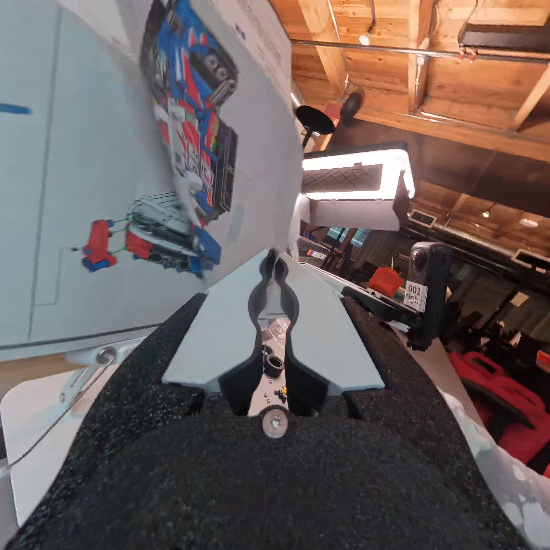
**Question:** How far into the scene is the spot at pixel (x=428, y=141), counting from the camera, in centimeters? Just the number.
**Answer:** 348.2

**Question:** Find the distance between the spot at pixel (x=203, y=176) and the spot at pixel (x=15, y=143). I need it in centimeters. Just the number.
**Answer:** 9.4

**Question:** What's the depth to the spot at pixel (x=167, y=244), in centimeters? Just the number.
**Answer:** 18.3

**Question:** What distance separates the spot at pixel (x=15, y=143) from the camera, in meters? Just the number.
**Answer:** 0.117

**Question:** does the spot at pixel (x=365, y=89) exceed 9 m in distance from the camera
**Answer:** no

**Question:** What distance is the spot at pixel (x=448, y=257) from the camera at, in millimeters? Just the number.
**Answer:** 252

